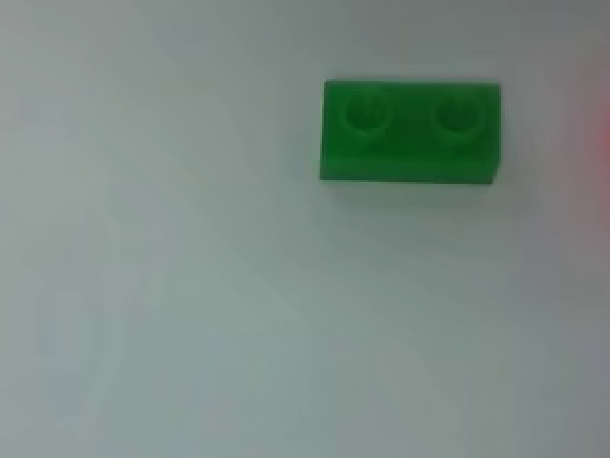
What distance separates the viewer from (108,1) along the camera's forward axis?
24.3 cm

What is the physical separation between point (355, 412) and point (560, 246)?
0.048 m

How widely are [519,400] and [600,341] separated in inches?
0.70

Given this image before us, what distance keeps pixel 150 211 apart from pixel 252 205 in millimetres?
19

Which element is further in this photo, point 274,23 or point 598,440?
point 274,23

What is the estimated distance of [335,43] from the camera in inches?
9.41

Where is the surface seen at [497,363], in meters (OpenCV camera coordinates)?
(0.033, 0.023, 0.215)

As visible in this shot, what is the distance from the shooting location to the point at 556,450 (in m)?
0.209

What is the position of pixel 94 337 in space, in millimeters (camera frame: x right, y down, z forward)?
(-38, 19, 218)

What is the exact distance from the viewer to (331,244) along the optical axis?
224 millimetres

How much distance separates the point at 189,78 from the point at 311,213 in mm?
36

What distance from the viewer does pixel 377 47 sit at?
23.9 cm

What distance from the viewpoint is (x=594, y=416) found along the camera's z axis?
0.212 metres

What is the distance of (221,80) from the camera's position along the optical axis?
0.237 meters

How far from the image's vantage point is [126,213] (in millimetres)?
227

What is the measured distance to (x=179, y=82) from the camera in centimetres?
23.7

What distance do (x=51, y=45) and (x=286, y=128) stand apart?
4.9 centimetres

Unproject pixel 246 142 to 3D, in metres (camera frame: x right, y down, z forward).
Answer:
(-0.011, -0.016, 0.232)

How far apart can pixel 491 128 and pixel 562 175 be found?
1.8 centimetres
